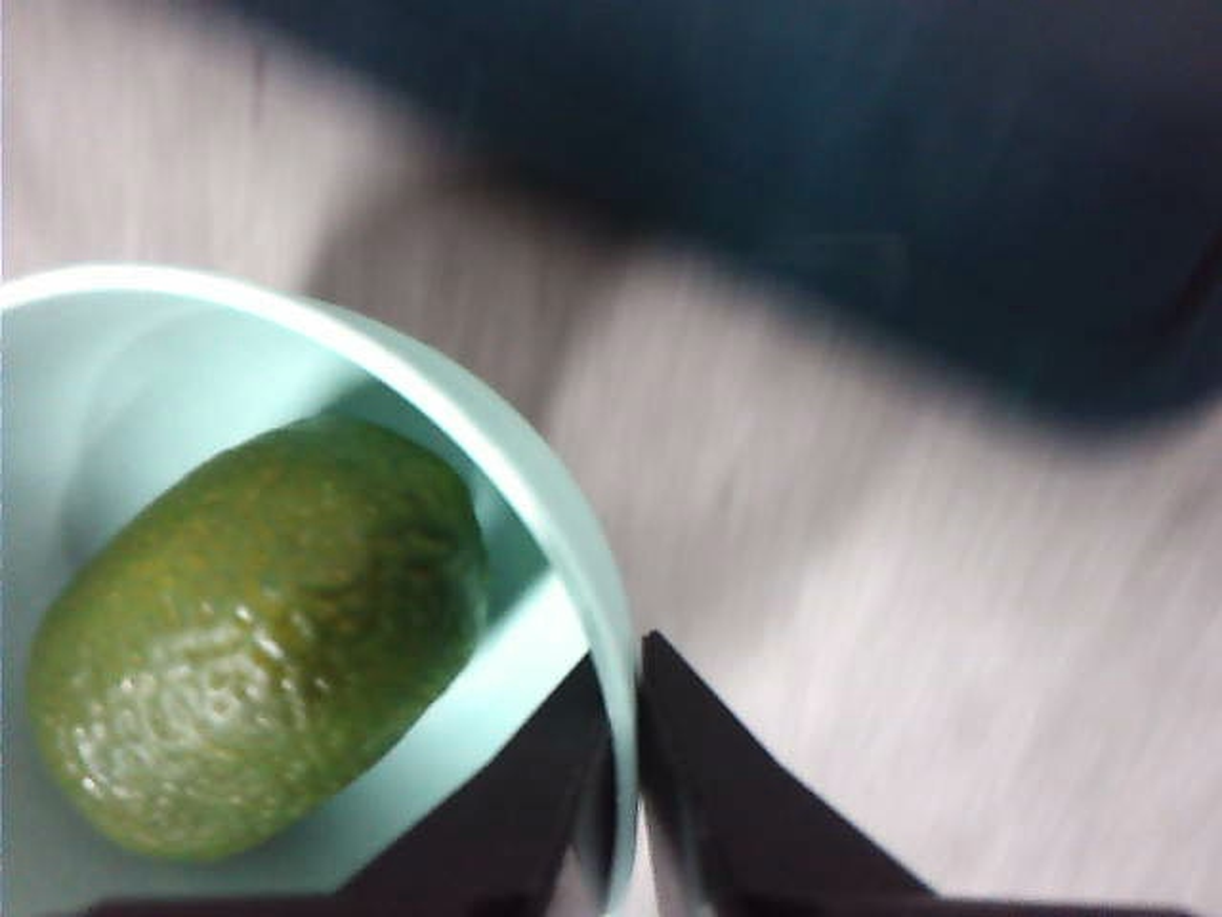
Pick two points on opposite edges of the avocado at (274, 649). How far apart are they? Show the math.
Real span: about 4.8 cm
Endpoints: (157, 501), (368, 767)
Apparent span = sqrt((368 - 157)^2 + (767 - 501)^2) = 340 px
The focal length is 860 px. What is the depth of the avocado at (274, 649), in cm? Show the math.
Depth = focal length * real span / apparent span = 860 * 4.8 / 340 = 12.1 cm
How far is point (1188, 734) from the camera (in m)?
0.164
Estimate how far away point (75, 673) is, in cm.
11.5
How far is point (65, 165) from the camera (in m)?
0.181
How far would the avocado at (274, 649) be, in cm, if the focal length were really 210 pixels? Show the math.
Depth = focal length * real span / apparent span = 210 * 4.8 / 340 = 3.0 cm
